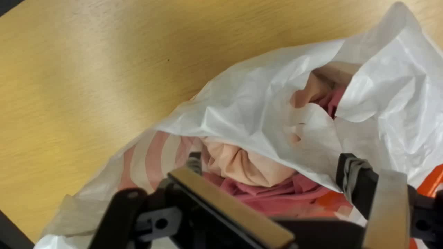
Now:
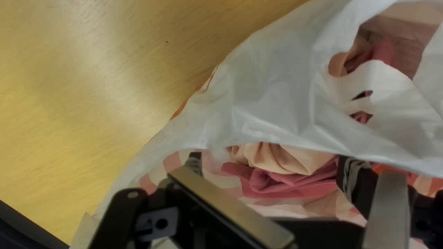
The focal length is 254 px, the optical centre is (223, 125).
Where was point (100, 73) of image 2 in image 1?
[103, 76]
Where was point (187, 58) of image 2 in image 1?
[183, 76]
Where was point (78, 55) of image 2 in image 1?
[87, 57]
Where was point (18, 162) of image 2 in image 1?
[2, 145]
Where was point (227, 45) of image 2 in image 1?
[218, 72]
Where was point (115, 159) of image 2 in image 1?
[98, 156]
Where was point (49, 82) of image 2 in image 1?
[54, 76]
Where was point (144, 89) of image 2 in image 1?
[140, 96]
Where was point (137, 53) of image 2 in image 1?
[140, 65]
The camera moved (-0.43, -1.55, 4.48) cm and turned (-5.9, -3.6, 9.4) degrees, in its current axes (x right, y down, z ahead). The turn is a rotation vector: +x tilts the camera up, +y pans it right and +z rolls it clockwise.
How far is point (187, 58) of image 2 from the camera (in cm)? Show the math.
In image 1: (183, 76)
Lens distortion: small
Without the rotation = (183, 76) rotated by (5.9, 3.6, -9.4) degrees = (189, 55)
Parallax in y = 55 - 58 = -3 px, too small to triangulate
Estimated depth ≈ 31.4 cm
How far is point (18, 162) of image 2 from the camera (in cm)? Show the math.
In image 1: (2, 145)
Lens distortion: small
Without the rotation = (2, 145) rotated by (5.9, 3.6, -9.4) degrees = (34, 151)
Parallax in x = 34 - 18 = 16 px
Pixels from centre = 34 - 223 = -189 px
Depth = (focal length × move right - pixels from centre × move ahead) / parallax = (254 × (-0.43) - (-189) × 4.48) / 16 = (-109.22 - (-846.72)) / 16 = 737.5 / 16 = 46.1 cm
